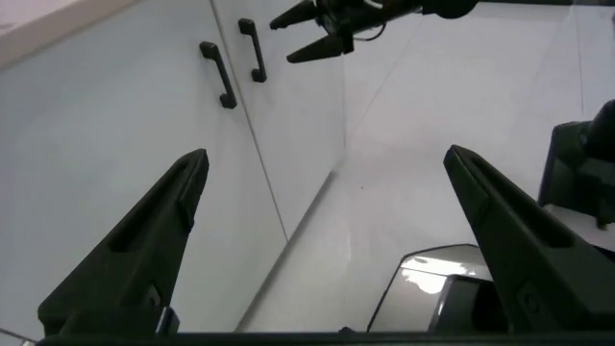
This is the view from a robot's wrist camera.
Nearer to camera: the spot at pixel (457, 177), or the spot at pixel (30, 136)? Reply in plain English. Of the two, the spot at pixel (457, 177) and the spot at pixel (30, 136), the one nearest the camera is the spot at pixel (457, 177).
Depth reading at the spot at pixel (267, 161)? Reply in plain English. The range from the camera to the spot at pixel (267, 161) is 654 millimeters.
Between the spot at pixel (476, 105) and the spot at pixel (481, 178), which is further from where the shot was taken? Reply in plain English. Ranking the spot at pixel (481, 178) and the spot at pixel (476, 105) by depth, the farther comes out as the spot at pixel (476, 105).
